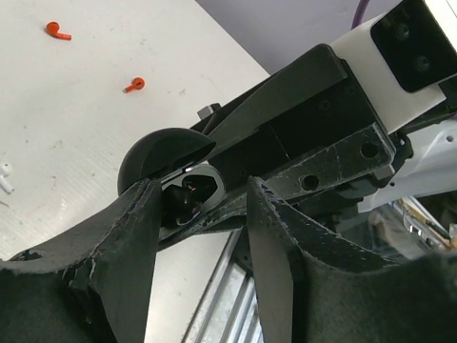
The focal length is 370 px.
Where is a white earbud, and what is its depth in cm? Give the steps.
Position in the image: (3, 169)
Edges: (2, 162), (4, 191)
Size in the image = √((4 − 2)² + (191 − 162)²) = 29 px
Real size ≈ 2.9 cm
Distance from the camera = focal length × real size / size in the image = 370 × 2.9 / 29 = 37.0 cm
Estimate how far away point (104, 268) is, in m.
0.073
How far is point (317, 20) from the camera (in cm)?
65.7
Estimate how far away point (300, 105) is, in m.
0.191
